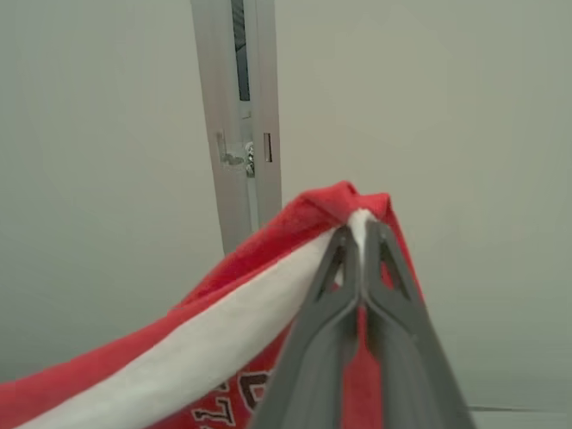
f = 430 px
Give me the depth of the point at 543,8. Depth: 398 millimetres.
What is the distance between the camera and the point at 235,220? About 550 millimetres from the camera.
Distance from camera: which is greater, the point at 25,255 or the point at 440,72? The point at 25,255 is more distant.
